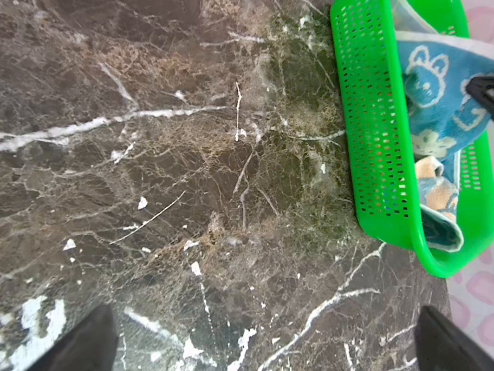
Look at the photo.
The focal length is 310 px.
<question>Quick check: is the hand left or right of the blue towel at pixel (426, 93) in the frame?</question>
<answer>Left</answer>
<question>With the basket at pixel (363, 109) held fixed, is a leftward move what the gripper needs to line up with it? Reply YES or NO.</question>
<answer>NO</answer>
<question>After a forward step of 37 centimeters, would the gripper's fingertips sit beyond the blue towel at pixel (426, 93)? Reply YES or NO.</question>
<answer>YES</answer>
